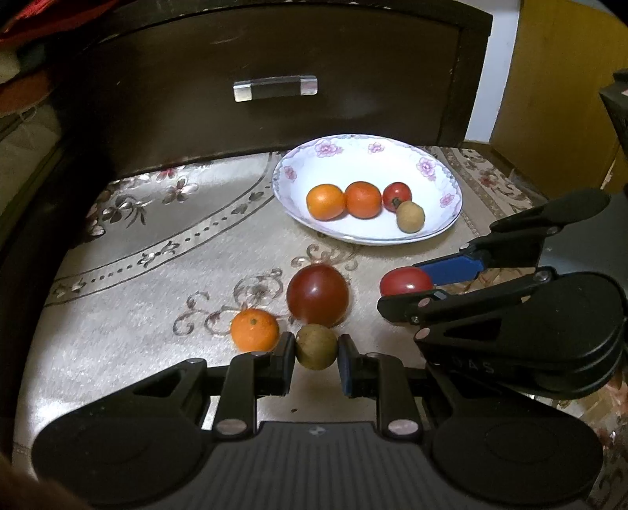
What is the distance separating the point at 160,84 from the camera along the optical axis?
0.241 meters

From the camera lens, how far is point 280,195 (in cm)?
24.6

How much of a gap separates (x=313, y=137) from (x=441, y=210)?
7.24 inches

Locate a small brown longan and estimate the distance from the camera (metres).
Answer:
[316, 346], 0.139 metres

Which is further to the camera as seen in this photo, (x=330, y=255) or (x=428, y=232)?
(x=330, y=255)

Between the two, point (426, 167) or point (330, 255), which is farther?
point (426, 167)

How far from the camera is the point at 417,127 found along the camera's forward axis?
344mm

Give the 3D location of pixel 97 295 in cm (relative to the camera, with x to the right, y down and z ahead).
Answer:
(-19.6, 2.1, 20.7)

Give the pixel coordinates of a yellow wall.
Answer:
[557,78]

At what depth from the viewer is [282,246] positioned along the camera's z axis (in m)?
0.250

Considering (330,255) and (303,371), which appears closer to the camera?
(303,371)

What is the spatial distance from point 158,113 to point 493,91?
0.915m

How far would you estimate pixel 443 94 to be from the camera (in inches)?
12.07

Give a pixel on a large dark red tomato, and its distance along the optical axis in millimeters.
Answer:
(316, 295), 178 millimeters

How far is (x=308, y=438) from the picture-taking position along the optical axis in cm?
5.7

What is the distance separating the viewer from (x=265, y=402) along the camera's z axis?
0.165 meters

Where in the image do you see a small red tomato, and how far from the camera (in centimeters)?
[397, 195], 25.2 centimeters

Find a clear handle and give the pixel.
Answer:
(274, 86)

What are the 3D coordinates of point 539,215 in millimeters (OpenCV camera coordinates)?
(125, -32, 127)

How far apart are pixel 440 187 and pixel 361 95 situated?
14.8 centimetres

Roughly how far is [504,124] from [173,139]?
928 mm

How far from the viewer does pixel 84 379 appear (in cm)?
15.6

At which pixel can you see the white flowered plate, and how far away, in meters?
(440, 184), 0.275 meters
